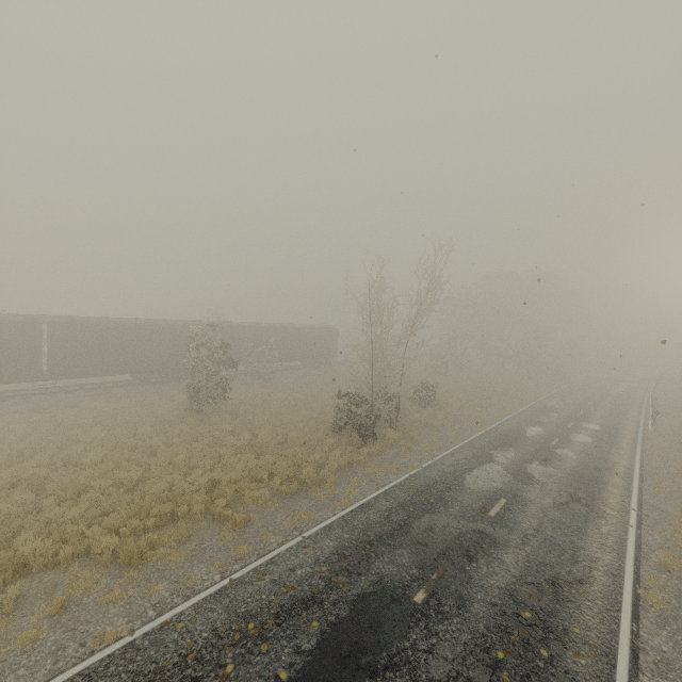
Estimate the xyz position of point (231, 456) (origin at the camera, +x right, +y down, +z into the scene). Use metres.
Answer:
(-4.89, 5.17, 15.26)

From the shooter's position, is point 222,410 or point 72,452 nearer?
point 72,452

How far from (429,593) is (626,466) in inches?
593

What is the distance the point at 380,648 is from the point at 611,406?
33.3 metres

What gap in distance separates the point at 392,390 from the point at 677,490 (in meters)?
13.2

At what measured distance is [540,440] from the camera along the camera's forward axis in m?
19.8

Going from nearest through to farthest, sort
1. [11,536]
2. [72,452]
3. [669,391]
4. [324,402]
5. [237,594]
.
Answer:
[237,594], [11,536], [72,452], [324,402], [669,391]

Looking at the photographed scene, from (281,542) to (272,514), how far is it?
5.36 feet

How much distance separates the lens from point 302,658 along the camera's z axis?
252 inches

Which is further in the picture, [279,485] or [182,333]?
[182,333]

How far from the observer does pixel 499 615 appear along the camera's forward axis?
301 inches

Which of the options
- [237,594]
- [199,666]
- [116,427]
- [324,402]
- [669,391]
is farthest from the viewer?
[669,391]

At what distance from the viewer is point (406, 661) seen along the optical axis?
6473 mm

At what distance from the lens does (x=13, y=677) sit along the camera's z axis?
602 centimetres

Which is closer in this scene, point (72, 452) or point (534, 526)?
point (534, 526)

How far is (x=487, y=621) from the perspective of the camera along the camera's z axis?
24.5 ft

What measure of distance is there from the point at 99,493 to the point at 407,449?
1329cm

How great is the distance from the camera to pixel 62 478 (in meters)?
12.3

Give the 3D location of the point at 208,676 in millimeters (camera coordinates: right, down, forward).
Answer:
(-2337, 5905, 6008)

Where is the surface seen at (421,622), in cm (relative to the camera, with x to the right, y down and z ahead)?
(173, 605, 732)

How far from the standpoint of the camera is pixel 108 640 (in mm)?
6672
